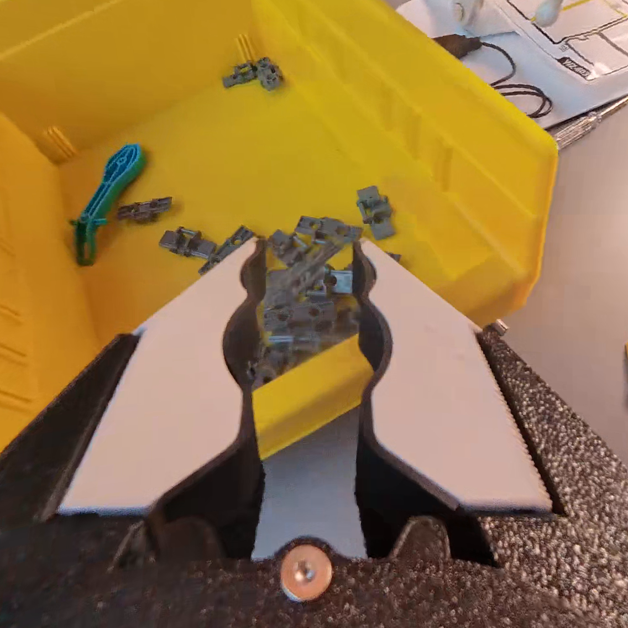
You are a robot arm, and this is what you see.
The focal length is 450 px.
Question: How far from the camera would you say point 466,459 is?
Answer: Depth: 7.1 cm.

Question: How far from the camera would you say point 71,448 is?
Answer: Depth: 7.3 cm.

Question: How far from the camera would you say point 615,16 is?
Answer: Depth: 26.5 cm.

Question: How far from the camera would you say point 157,151 is?
Answer: Depth: 31.7 cm.

Question: How far from the camera would you say point 580,440 is?
Answer: Depth: 7.3 cm.

Question: How far from the camera would you say point 501,443 is?
Answer: Depth: 7.3 cm.

Question: what is distance of point 240,48 to the camera
Answer: Its depth is about 32.6 cm.

Question: What's the as-the-crow-flies distance from point 157,151 to point 466,459?
Answer: The distance is about 31.6 cm.

